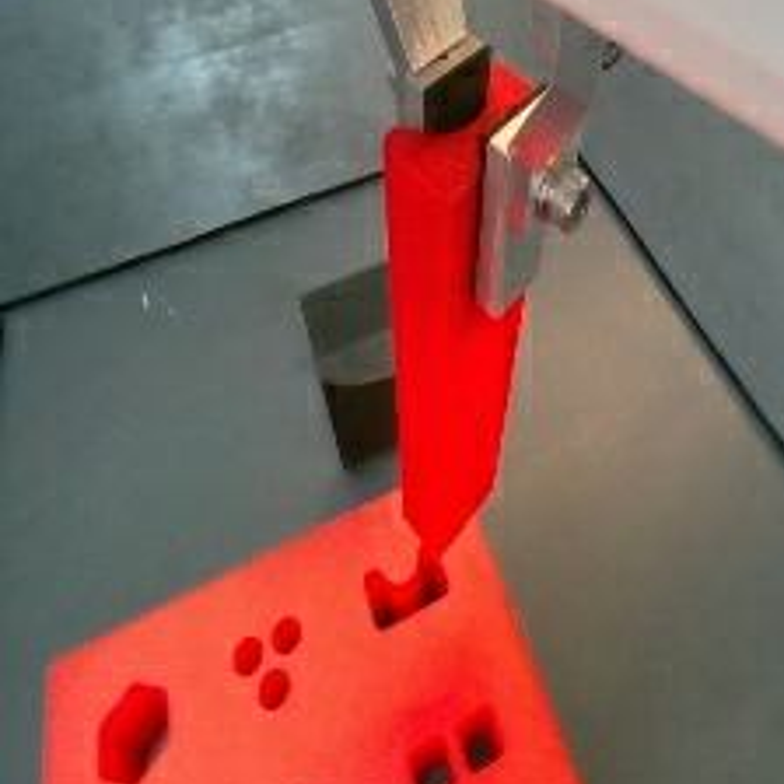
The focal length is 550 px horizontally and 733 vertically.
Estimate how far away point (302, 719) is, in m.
0.262
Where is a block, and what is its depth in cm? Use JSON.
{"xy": [285, 680], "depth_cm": 27.7}
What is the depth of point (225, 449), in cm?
39.7
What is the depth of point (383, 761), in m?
0.252
